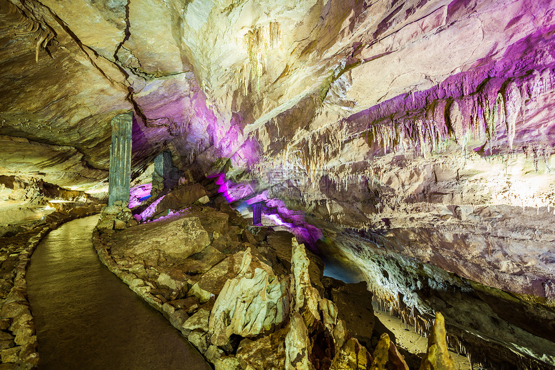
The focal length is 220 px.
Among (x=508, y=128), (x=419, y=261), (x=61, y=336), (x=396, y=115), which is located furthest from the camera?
(x=419, y=261)

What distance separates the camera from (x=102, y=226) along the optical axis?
8.28m

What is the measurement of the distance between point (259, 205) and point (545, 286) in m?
14.2

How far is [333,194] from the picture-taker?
29.8ft

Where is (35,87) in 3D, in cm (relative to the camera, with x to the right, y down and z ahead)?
(-698, -281, 647)

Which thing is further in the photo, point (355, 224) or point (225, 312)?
point (355, 224)

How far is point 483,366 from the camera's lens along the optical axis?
25.6 feet

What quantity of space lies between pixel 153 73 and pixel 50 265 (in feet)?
20.1

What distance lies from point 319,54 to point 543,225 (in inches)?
250

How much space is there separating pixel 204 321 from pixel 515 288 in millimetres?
8237

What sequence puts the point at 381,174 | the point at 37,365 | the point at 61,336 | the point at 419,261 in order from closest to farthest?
the point at 37,365 → the point at 61,336 → the point at 381,174 → the point at 419,261

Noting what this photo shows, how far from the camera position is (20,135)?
27.8 ft

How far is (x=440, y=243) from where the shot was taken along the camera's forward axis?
703 cm

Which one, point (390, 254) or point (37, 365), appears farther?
point (390, 254)

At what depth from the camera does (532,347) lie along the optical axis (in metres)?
6.69

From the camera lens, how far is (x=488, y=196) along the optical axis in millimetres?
5457

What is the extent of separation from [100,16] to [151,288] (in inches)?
236

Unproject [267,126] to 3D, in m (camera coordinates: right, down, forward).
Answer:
(-0.36, -2.08, 7.95)

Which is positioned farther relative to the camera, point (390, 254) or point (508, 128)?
point (390, 254)

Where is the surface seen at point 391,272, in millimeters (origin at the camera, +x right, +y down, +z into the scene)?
(5226, 3997, 10281)

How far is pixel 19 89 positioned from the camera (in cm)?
635

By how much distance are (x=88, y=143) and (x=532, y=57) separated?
1473cm

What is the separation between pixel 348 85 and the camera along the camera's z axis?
5.12 metres
